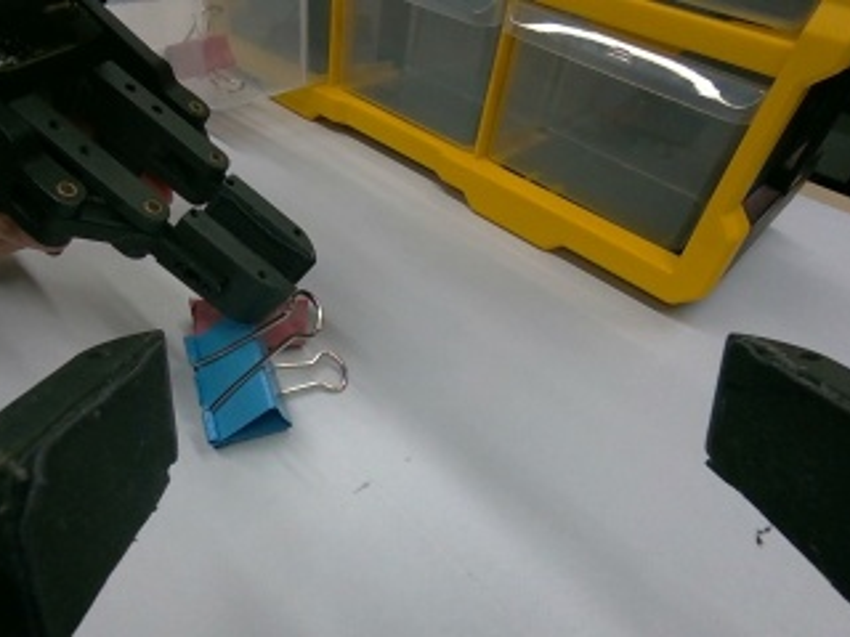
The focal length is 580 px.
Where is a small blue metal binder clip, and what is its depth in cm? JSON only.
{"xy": [229, 359], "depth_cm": 19.3}
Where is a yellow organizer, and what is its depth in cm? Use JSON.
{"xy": [593, 112], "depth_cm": 26.8}
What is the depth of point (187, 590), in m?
0.156
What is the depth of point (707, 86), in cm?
22.1
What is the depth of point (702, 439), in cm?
21.7
